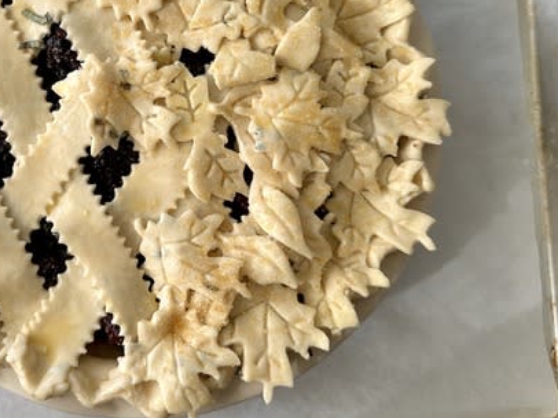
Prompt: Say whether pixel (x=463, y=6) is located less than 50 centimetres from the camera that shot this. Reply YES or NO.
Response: NO

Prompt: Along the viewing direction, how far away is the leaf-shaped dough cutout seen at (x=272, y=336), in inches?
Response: roughly 23.0 inches

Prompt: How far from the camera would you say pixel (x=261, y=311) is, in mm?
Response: roughly 588 millimetres

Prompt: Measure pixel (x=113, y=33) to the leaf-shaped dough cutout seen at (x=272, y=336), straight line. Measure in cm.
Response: roughly 16.2 centimetres

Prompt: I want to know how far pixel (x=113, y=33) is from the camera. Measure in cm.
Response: roughly 61.4 centimetres

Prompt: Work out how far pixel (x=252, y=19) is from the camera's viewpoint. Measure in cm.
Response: roughly 59.8 centimetres

